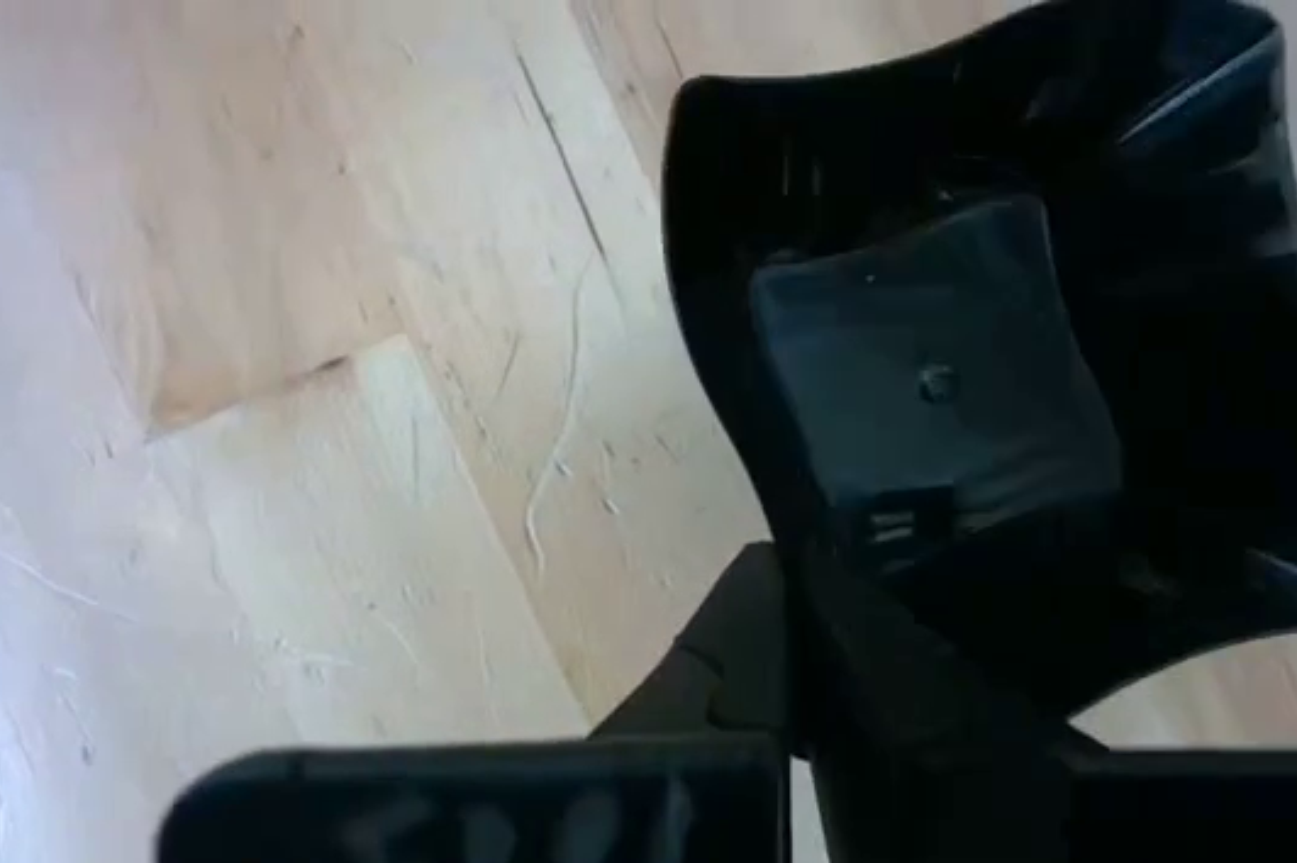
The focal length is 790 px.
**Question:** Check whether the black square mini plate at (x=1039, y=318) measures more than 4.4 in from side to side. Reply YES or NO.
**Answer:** NO

